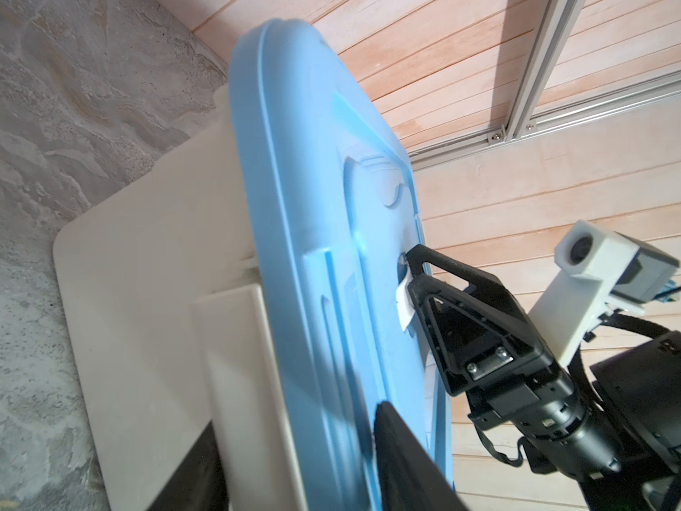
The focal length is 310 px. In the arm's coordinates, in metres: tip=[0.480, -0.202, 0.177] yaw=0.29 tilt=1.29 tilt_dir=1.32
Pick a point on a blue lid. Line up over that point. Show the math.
Blue lid: at (324, 159)
Where the gripper would land: (33, 427)
Offset right in the picture ≈ -0.033 m, after correcting for the viewing angle (in raw pixels, the point is right of the landing spot)
Offset up in the picture ≈ 0.061 m
Picture right, in the arm's axes = (cos(yaw), sin(yaw)) = (cos(0.29), sin(0.29)) = (0.958, 0.286)
Picture up, in the arm's axes = (-sin(yaw), cos(yaw)) = (-0.286, 0.958)
Move = offset right × picture right + offset up × picture up = -0.033 × (0.958, 0.286) + 0.061 × (-0.286, 0.958) = (-0.049, 0.049) m
Goal = tip + move = (0.480, -0.202) + (-0.049, 0.049) = (0.431, -0.153) m
Length of the move = √((-0.049)² + 0.049²) = 0.069 m
Lined up already (within 0.02 m)? 0.069 ≥ 0.02, so no
